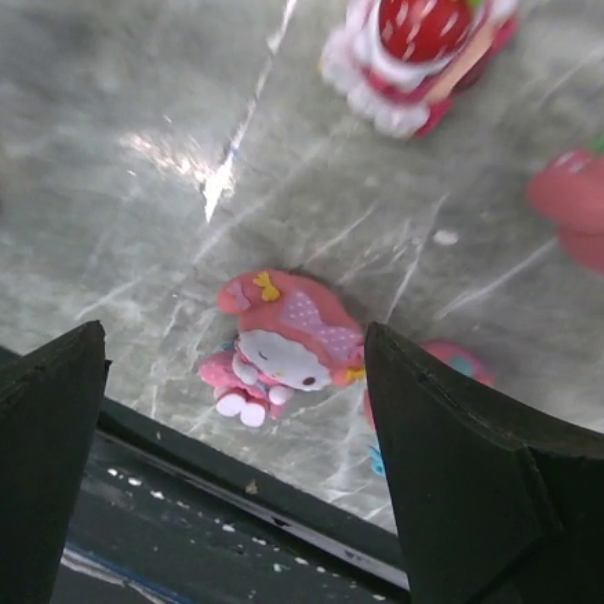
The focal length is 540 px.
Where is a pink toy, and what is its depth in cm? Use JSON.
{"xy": [299, 342], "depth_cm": 18.2}
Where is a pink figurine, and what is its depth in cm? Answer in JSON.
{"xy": [422, 32], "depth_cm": 11.6}
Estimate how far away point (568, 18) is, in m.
0.168
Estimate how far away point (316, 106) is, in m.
0.192
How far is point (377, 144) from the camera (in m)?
0.192
